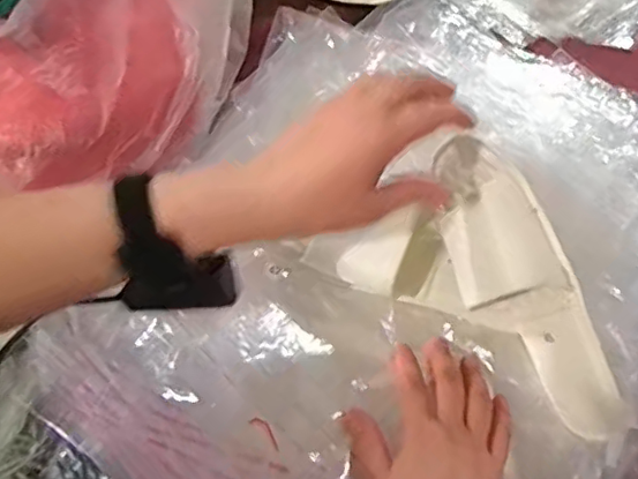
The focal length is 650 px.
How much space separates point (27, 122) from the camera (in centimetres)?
51.0

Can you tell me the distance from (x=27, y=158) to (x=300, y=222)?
253 millimetres

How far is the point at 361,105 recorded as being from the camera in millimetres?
392

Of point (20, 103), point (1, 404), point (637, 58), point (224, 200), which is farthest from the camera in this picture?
point (637, 58)

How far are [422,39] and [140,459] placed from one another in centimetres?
42.1

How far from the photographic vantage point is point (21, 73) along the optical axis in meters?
0.496

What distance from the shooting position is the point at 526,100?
60.2cm

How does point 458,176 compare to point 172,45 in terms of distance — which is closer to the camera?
point 458,176

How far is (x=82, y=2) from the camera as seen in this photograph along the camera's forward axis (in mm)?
532

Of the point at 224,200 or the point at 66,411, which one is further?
the point at 66,411

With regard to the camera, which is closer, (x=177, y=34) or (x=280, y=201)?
(x=280, y=201)

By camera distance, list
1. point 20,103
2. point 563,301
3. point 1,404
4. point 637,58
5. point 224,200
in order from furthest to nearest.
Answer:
point 637,58 → point 1,404 → point 20,103 → point 563,301 → point 224,200

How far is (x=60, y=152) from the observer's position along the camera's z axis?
50.5 centimetres

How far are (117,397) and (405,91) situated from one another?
0.975ft

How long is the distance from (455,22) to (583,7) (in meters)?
0.223

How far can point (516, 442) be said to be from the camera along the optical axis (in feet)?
1.615

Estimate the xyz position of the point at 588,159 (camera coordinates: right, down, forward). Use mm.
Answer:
(252, -75, 591)

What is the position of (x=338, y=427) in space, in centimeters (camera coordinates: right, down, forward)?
(1.5, 13.6, 48.9)

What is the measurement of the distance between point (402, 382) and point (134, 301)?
200 millimetres

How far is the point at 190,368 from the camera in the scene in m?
0.489

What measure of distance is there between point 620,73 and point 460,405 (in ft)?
1.425

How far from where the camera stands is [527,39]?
69.9 cm

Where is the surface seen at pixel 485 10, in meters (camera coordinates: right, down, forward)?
(0.192, -0.264, 0.722)
